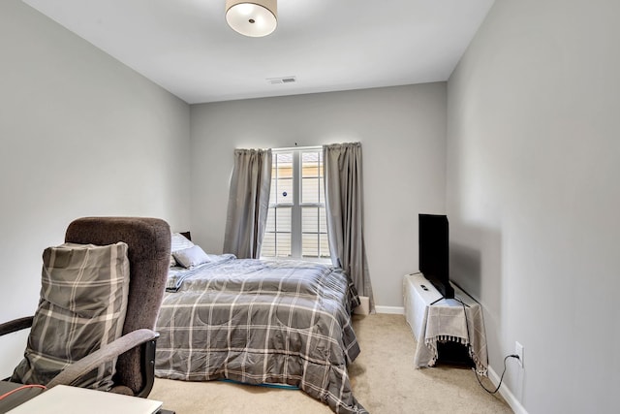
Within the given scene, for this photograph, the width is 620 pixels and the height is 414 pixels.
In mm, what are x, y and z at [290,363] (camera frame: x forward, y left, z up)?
(1876, 137, -1073)

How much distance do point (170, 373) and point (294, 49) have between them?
2894 millimetres

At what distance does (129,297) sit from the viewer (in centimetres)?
120

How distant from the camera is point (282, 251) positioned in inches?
149

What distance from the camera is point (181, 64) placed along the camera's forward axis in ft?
9.30

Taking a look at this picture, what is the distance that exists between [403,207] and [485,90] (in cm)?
153

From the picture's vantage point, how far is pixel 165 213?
11.2ft

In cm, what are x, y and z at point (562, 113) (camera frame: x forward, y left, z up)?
(129, -119, 44)

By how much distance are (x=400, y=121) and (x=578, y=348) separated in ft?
9.02

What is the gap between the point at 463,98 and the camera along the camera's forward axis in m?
2.69

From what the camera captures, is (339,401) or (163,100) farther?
(163,100)

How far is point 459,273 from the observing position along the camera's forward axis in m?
2.71

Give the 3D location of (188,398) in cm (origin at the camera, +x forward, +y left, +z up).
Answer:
(177, 79, -125)

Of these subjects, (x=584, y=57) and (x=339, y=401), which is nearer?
(x=584, y=57)

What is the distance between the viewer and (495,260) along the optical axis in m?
1.97

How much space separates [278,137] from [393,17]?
1.97m

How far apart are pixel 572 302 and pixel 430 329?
1084mm

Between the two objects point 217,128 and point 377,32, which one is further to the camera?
point 217,128

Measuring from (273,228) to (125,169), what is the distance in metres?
1.85

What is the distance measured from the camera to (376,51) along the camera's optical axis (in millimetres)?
2621

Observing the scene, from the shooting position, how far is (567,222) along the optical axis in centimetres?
126

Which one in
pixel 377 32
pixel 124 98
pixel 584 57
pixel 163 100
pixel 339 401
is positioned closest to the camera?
pixel 584 57

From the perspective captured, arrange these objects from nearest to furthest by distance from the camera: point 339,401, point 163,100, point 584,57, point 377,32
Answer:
point 584,57 → point 339,401 → point 377,32 → point 163,100
